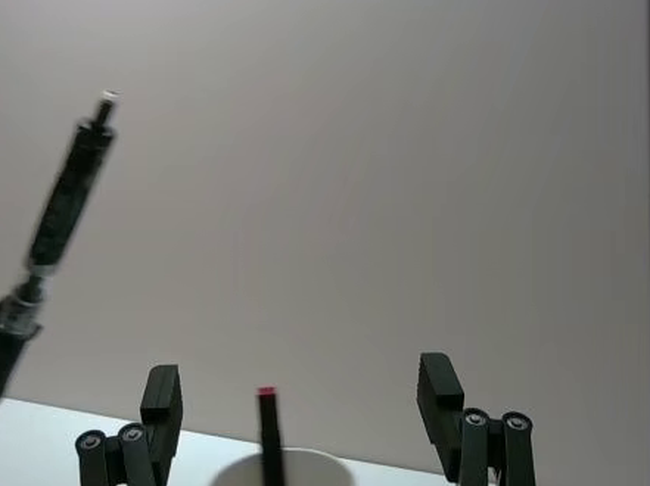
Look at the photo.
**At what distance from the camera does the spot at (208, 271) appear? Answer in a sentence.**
Relative to the camera, the spot at (208, 271) sits at a depth of 0.64 m.

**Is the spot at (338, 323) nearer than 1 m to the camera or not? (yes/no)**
yes

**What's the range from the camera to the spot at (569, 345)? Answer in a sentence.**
Looking through the camera, the spot at (569, 345) is about 0.51 m away.

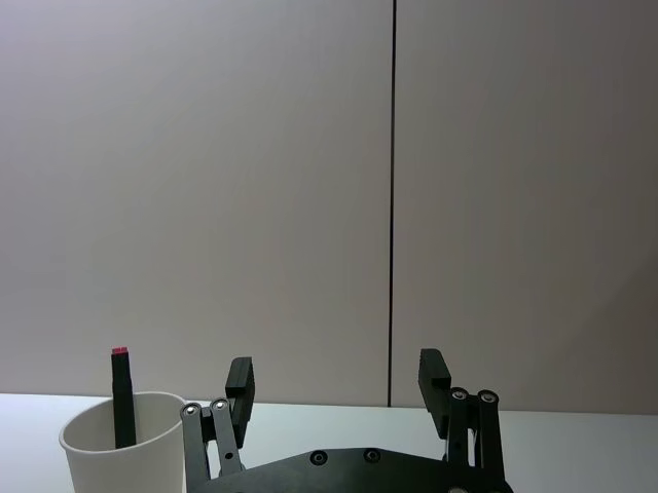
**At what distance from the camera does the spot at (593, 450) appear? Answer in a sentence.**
Relative to the camera, the spot at (593, 450) sits at a depth of 0.45 m.

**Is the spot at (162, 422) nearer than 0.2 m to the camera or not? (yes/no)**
no

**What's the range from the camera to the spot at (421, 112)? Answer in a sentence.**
Looking through the camera, the spot at (421, 112) is about 0.48 m away.

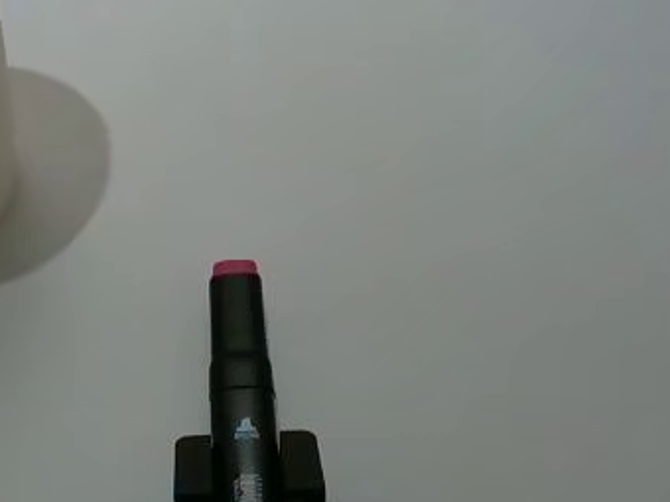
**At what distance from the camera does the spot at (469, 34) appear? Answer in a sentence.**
Relative to the camera, the spot at (469, 34) sits at a depth of 0.29 m.

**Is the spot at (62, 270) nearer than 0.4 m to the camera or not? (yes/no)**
yes

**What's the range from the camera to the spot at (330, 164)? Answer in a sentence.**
Looking through the camera, the spot at (330, 164) is about 0.25 m away.

